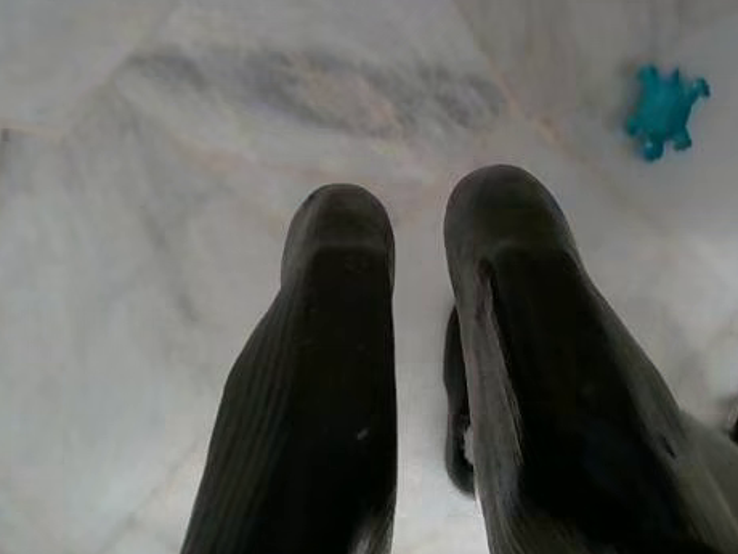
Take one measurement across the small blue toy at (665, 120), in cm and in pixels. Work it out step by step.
Physical size: about 8.9 cm
Edges: (656, 160), (677, 69)
Size in pixels = sqrt((677 - 656)^2 + (160 - 69)^2) = 93 px
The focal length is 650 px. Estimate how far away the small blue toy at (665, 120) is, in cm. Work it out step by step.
Distance from the camera = focal length * physical size / size in pixels = 650 * 8.9 / 93 = 62.2 cm
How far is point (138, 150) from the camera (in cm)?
66.2
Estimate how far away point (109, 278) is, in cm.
65.9
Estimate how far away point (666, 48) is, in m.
0.639
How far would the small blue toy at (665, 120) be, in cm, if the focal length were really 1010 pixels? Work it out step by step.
Distance from the camera = focal length * physical size / size in pixels = 1010 * 8.9 / 93 = 96.7 cm
